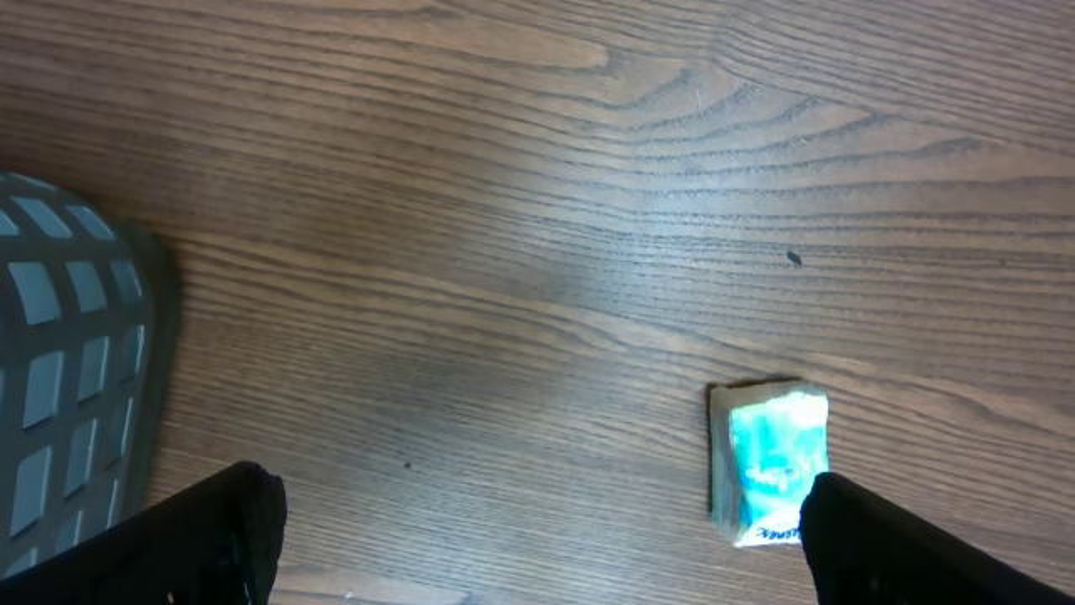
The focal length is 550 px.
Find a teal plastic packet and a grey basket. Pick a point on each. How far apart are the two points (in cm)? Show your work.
Teal plastic packet: at (766, 417), depth ≈ 24.9 cm
Grey basket: at (79, 409), depth ≈ 18.6 cm
Gap across the image ≈ 26.3 cm
Depth gap = 24.9 - 18.6 = 6.3 cm
Total distance = √(gap across the image² + depth gap²) = √(26.3² + 6.3²) = 27.0 cm
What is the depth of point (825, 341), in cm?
27.4
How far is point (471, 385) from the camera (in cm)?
27.2
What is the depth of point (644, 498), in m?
0.28
